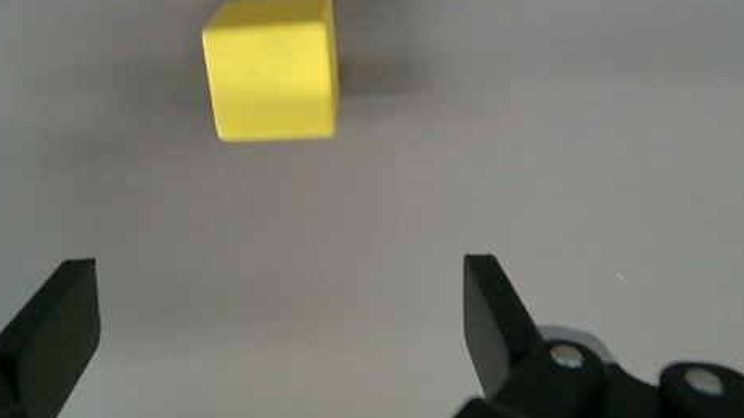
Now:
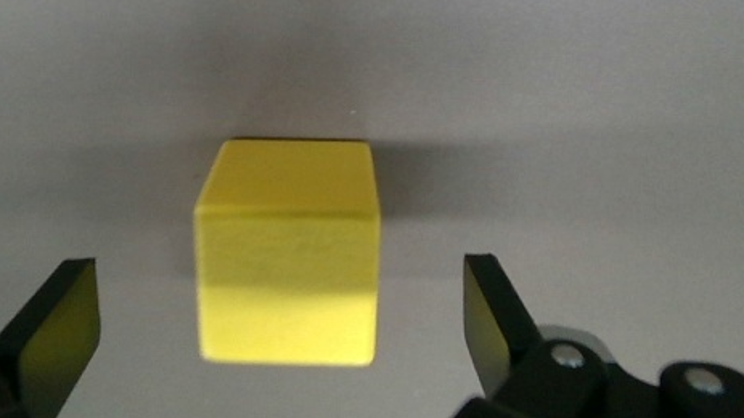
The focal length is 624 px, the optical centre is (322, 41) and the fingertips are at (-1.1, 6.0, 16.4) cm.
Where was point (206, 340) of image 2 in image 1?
[219, 125]
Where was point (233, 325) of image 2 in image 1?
[236, 114]
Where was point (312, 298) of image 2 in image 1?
[287, 89]
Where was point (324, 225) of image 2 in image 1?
[290, 35]
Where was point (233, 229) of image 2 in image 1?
[227, 42]
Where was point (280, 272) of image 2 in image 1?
[263, 73]
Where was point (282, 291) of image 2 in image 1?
[265, 87]
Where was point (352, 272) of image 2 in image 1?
[313, 68]
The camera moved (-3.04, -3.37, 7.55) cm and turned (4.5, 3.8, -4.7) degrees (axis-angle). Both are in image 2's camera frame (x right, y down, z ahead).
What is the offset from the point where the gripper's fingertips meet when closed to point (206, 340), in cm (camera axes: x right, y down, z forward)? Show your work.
Match in image 1: (219, 125)
Lens distortion: small
Without the rotation = (219, 125) rotated by (-4.5, -3.8, 4.7) degrees = (165, 166)
Disparity in y = 166 − 340 = -174 px
Pixels from centre = 166 − 41 = 125 px
Depth = (focal length × move down − pixels from centre × move ahead) / disparity = (624 × (-3.37) − 125 × 7.55) / (-174) = (-2102.88 − 943.75) / (-174) = -3046.63 / (-174) = 17.5 cm
Right of the camera = (x − centre x) × depth / focal length = (206 − 322) × 17.5 / 624 = -3.3 cm
Down from the camera = (y − centre y) × depth / focal length = (340 − 41) × 17.5 / 624 = 8.4 cm
Offset = (right, down, depth) − fingertips = (-3.3, 8.4, 17.5) − (-1.1, 6.0, 16.4) = (-2.2, 2.4, 1.1) cm
Between the fingers? no
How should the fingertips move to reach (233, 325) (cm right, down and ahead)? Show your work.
Match in image 1: (236, 114)
Lens distortion: small
Without the rotation = (236, 114) rotated by (-4.5, -3.8, 4.7) degrees = (184, 156)
Disparity in y = 156 − 325 = -169 px
Pixels from centre = 156 − 41 = 115 px
Depth = (focal length × move down − pixels from centre × move ahead) / disparity = (624 × (-3.37) − 115 × 7.55) / (-169) = (-2102.88 − 868.25) / (-169) = -2971.13 / (-169) = 17.6 cm
Right of the camera = (x − centre x) × depth / focal length = (233 − 322) × 17.6 / 624 = -2.5 cm
Down from the camera = (y − centre y) × depth / focal length = (325 − 41) × 17.6 / 624 = 8.0 cm
Offset = (right, down, depth) − fingertips = (-2.5, 8.0, 17.6) − (-1.1, 6.0, 16.4) = (-1.4, 2.0, 1.2) cm
Between the fingers? no
